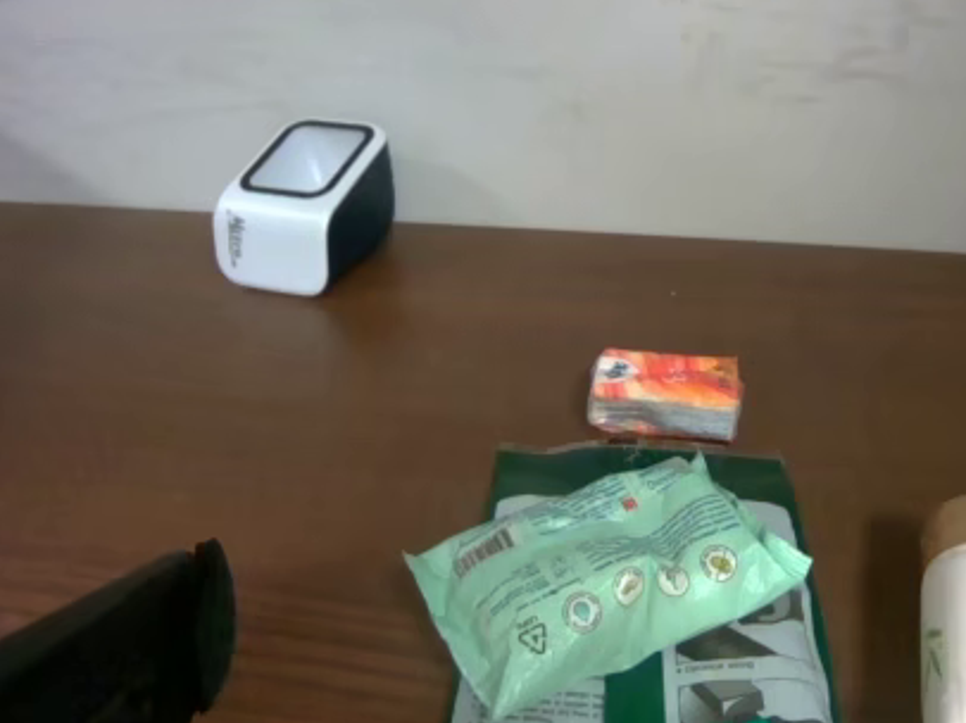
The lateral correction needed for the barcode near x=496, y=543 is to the left.
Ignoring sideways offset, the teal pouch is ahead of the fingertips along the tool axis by 0.125 meters.
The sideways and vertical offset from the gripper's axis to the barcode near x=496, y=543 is 0.038 meters left and 0.119 meters down.
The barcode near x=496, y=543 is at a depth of 0.279 meters.
